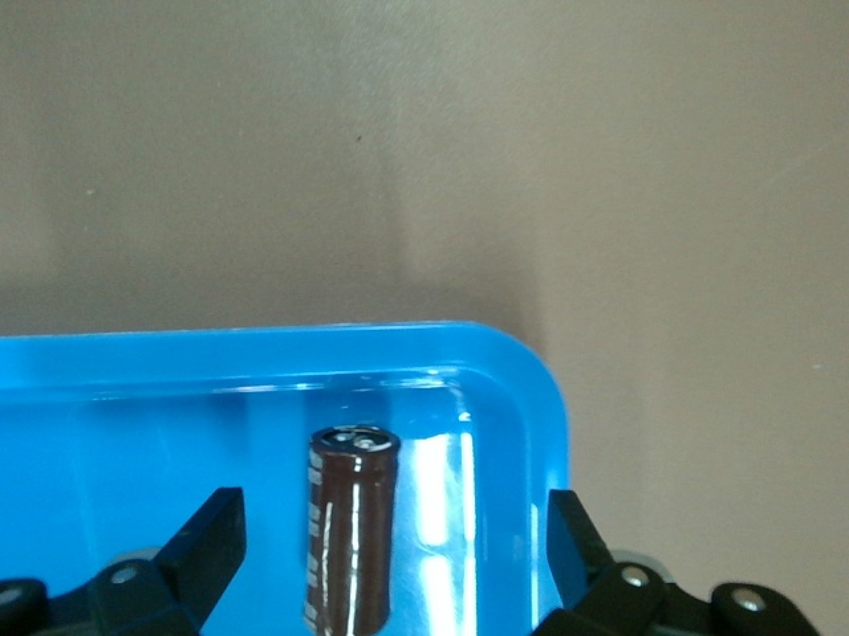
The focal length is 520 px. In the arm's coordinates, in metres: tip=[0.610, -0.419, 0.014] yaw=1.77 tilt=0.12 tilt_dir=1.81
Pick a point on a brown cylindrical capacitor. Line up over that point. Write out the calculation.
Brown cylindrical capacitor: at (352, 457)
Where the gripper would land: (396, 517)
Gap right in the picture ~ -0.013 m
Gap up in the picture ~ 0.024 m
Picture right, in the arm's axes = (cos(yaw), sin(yaw)) = (cos(1.77), sin(1.77)) = (-0.198, 0.980)
Picture up, in the arm's axes = (-sin(yaw), cos(yaw)) = (-0.980, -0.198)
Move = gap right * picture right + gap up * picture up = -0.013 * (-0.198, 0.980) + 0.024 * (-0.980, -0.198) = (-0.021, -0.017) m
Goal = tip + move = (0.610, -0.419) + (-0.021, -0.017) = (0.589, -0.436) m
Length of the move = sqrt((-0.021)**2 + (-0.017)**2) = 0.027 m
Already lined up (within 0.02 m)? 0.027 >= 0.02, so no
